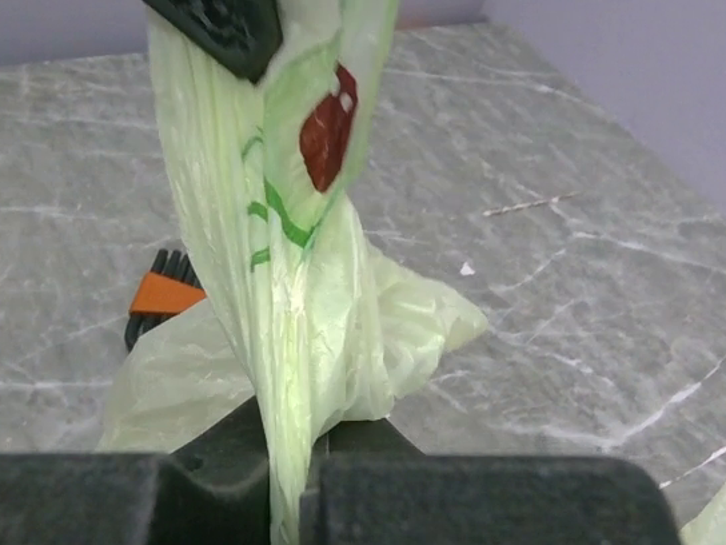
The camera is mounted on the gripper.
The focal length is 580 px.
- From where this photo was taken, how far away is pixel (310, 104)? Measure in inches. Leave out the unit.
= 4.3
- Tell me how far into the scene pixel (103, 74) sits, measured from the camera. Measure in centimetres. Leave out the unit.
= 49.5
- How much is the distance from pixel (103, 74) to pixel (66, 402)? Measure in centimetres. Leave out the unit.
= 31.7
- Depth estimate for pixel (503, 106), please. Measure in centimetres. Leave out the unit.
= 58.0
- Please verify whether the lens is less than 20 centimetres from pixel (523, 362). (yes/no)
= no
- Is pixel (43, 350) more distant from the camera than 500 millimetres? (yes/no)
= no
